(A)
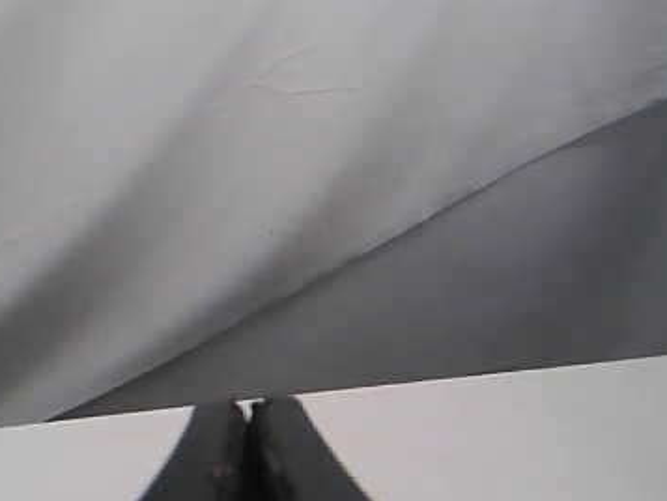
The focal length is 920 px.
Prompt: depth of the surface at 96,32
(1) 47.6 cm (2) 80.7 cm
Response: 2

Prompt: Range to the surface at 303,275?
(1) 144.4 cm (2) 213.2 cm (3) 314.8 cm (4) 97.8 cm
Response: 4

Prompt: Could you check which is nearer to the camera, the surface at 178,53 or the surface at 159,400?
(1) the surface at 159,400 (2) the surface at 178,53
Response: 2

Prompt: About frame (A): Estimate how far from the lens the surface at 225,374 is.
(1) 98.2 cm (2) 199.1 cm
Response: 1

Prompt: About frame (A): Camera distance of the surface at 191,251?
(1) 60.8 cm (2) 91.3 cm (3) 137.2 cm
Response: 2

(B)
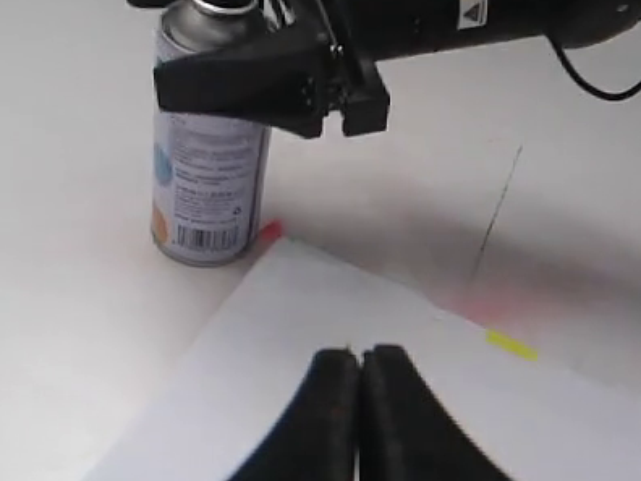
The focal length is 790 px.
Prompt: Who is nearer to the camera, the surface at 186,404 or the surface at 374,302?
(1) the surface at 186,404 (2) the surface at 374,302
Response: 1

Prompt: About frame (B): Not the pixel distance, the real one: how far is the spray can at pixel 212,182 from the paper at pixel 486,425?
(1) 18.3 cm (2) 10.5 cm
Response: 1

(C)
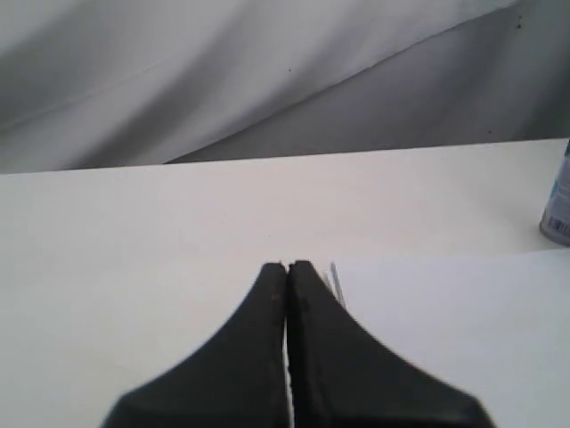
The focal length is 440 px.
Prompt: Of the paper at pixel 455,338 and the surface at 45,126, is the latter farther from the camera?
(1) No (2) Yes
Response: 2

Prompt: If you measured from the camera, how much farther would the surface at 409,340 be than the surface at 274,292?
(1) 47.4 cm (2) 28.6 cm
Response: 2

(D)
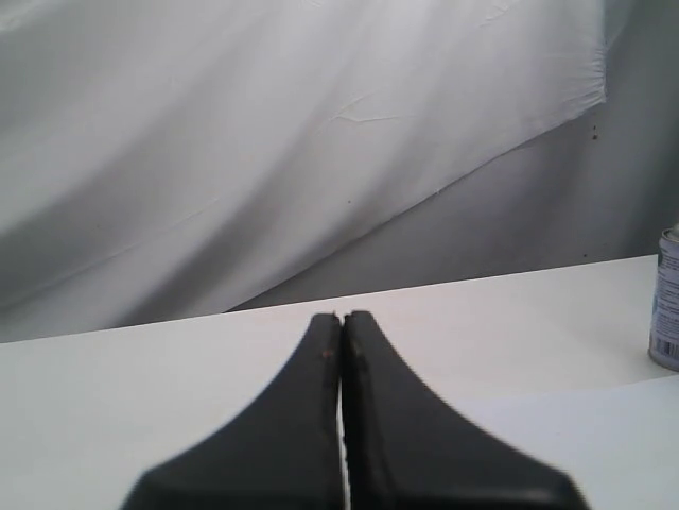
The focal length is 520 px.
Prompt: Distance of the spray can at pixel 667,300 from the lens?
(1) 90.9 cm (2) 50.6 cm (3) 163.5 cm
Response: 2

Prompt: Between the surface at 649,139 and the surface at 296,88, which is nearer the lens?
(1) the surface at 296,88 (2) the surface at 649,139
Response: 1

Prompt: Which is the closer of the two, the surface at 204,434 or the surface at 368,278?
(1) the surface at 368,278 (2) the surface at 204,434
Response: 2

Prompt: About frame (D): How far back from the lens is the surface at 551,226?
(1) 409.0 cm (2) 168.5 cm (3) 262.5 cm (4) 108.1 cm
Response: 4

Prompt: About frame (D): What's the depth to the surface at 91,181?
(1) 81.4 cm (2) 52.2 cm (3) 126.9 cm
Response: 1

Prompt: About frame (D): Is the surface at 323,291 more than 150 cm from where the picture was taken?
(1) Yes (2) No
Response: 2

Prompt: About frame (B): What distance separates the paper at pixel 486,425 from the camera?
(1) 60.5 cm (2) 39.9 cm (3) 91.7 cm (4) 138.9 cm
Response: 2

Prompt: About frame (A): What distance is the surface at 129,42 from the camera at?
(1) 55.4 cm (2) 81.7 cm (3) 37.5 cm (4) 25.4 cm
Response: 2

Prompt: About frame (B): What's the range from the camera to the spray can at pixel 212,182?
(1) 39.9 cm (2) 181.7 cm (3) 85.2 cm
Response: 1

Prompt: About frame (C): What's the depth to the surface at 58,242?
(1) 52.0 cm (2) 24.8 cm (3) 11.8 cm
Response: 1

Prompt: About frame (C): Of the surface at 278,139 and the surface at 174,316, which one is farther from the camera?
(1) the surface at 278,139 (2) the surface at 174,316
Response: 1

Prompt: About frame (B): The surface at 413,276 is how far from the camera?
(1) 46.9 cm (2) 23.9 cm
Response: 1

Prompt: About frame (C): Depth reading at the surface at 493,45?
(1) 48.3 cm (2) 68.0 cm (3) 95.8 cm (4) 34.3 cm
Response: 3

